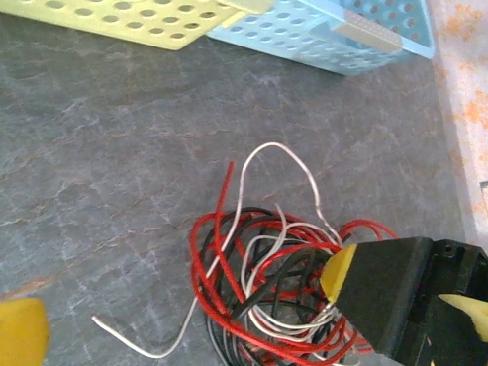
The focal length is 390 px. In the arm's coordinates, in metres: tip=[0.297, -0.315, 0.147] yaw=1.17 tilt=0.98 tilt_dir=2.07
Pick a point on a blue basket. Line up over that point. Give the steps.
Blue basket: at (347, 15)
Where the gripper would land: (55, 296)
Offset right in the image ≈ 0.139 m
Offset up in the image ≈ 0.175 m
Image right, in the arm's axes = (cos(yaw), sin(yaw)) = (cos(1.17), sin(1.17)) = (0.390, 0.921)
Image up, in the arm's axes = (-sin(yaw), cos(yaw)) = (-0.921, 0.390)
Move = offset right × image right + offset up × image up = 0.139 × (0.390, 0.921) + 0.175 × (-0.921, 0.390) = (-0.107, 0.196) m
Target = tip + move = (0.297, -0.315) + (-0.107, 0.196) = (0.190, -0.119) m
Length of the move = √((-0.107)² + 0.196²) = 0.223 m
Lined up before the move (within 0.02 m)? 0.223 ≥ 0.02, so no
